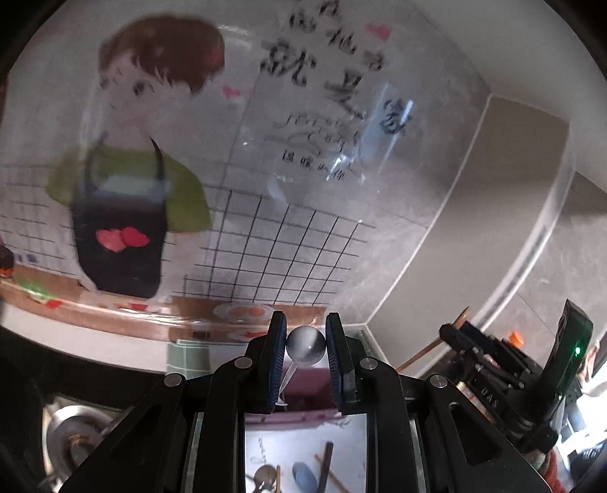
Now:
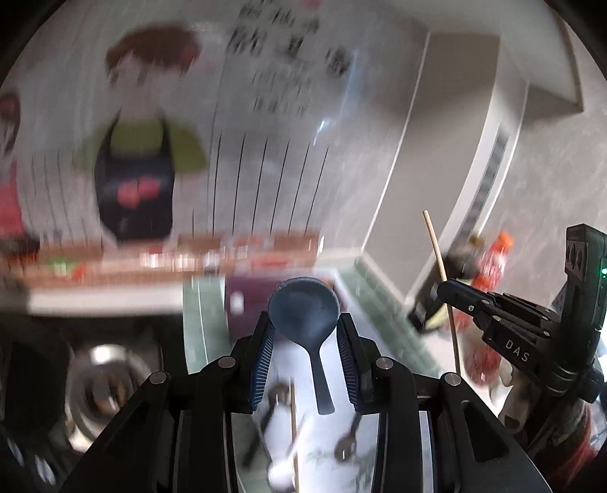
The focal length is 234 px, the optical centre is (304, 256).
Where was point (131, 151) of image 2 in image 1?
[118, 186]
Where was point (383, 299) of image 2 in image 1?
hidden
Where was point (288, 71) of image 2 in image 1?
[333, 120]
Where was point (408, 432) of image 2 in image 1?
on the gripper
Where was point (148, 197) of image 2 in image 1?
[134, 244]
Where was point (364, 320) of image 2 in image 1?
hidden
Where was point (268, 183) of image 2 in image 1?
[282, 251]
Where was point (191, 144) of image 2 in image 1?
[192, 193]
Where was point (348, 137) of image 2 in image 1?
[383, 211]
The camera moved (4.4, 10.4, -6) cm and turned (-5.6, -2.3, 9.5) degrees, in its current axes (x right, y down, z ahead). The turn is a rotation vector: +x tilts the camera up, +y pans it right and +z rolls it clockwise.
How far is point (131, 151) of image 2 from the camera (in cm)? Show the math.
Same point in image 1: (118, 186)
Lens distortion: too large to triangulate
Estimated depth ≈ 27.9 cm
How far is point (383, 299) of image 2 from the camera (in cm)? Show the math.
Same point in image 1: hidden, so can't triangulate
Estimated depth ≈ 53.1 cm
